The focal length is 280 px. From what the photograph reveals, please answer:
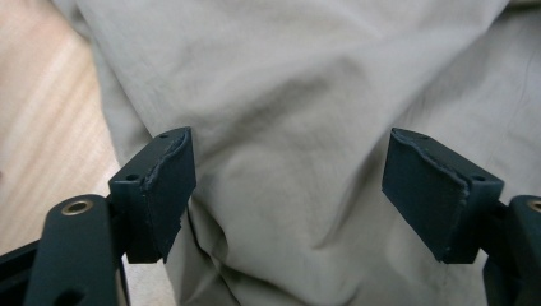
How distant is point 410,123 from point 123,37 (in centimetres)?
13.6

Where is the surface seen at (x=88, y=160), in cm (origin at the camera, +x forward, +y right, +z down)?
(12.2, -8.1, 0.3)

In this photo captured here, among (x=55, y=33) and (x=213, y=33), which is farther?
(x=55, y=33)

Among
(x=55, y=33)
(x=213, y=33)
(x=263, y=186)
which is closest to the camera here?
(x=263, y=186)

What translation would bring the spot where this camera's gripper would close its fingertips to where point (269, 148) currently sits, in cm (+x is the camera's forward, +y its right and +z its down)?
(0.4, -1.0, -0.4)

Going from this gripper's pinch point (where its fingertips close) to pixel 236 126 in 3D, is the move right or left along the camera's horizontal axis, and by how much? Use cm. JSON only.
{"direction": "left", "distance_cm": 2.4}

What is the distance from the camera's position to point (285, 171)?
0.366ft

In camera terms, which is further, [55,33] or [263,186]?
[55,33]

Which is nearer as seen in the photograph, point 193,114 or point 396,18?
point 193,114

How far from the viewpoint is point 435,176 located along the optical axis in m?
0.076

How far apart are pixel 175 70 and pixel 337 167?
0.080 meters

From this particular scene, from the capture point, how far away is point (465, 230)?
71 mm

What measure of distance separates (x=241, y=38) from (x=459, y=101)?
0.357ft

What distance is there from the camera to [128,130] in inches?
4.37

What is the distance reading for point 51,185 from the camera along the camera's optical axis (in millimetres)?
118

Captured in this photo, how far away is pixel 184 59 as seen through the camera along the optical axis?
12.3 centimetres

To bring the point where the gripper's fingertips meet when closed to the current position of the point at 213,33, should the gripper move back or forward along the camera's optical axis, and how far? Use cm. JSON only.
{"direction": "forward", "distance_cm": 1.9}

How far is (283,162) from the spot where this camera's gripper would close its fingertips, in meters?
0.005

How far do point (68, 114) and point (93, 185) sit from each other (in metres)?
0.042

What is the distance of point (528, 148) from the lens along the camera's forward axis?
0.117m

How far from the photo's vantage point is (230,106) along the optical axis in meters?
0.113

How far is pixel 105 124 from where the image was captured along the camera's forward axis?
0.403 ft

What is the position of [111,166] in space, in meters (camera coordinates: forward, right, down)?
(0.118, -0.068, 0.006)

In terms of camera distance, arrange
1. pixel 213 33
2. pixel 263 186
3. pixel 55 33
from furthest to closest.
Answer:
pixel 55 33
pixel 213 33
pixel 263 186

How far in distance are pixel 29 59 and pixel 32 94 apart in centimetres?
2.4

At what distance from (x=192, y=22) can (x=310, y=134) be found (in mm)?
79

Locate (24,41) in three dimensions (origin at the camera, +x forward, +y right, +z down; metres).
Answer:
(0.150, -0.134, -0.061)
